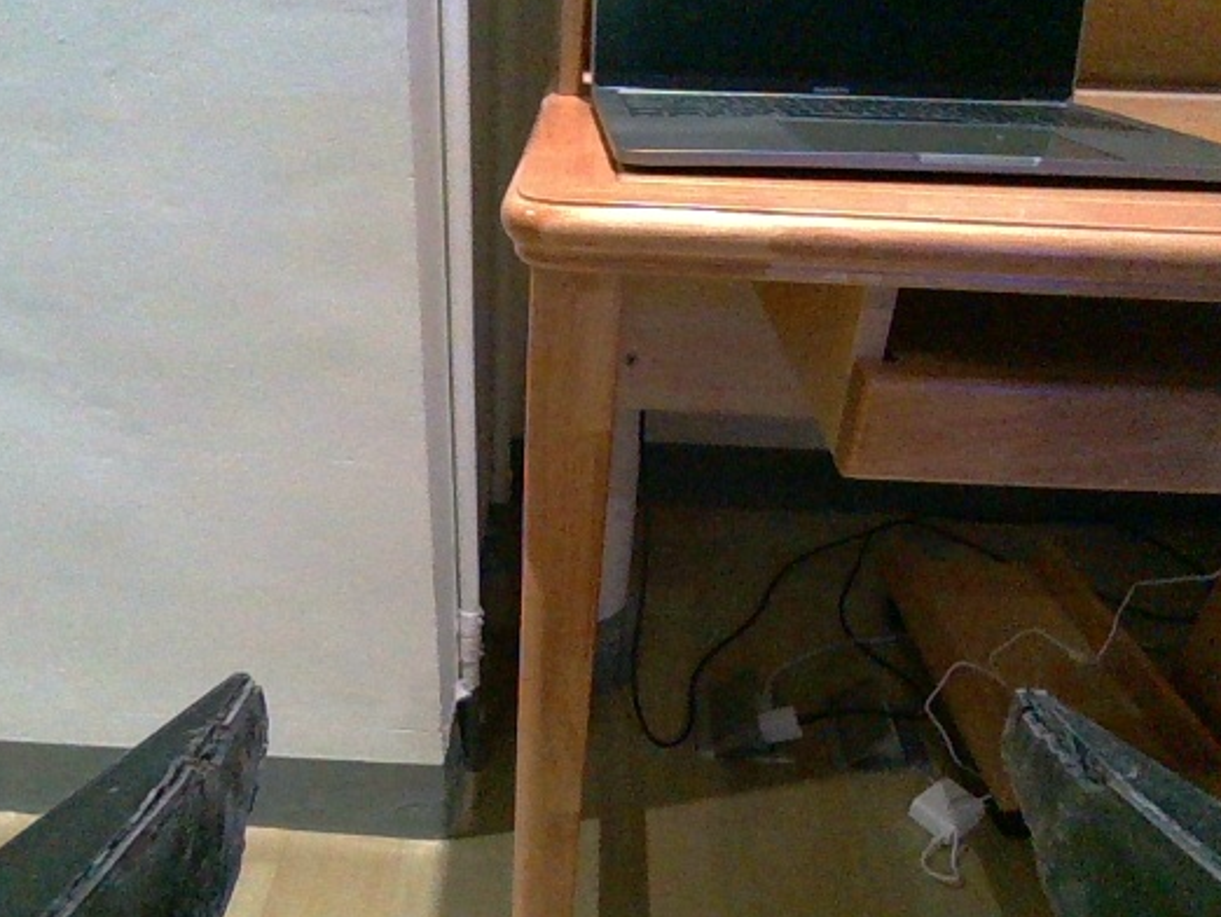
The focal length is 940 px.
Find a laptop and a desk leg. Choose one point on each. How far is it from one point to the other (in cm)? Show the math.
Laptop: at (742, 57), depth ≈ 57.8 cm
Desk leg: at (576, 307), depth ≈ 36.6 cm
Difference in the image plane ≈ 23.2 cm
Depth difference = 57.8 - 36.6 = 21.2 cm
Total distance = √(difference in the image plane² + depth difference²) = √(23.2² + 21.2²) = 31.4 cm
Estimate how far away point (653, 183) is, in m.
0.378
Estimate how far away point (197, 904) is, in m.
0.086
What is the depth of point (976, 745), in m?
1.054
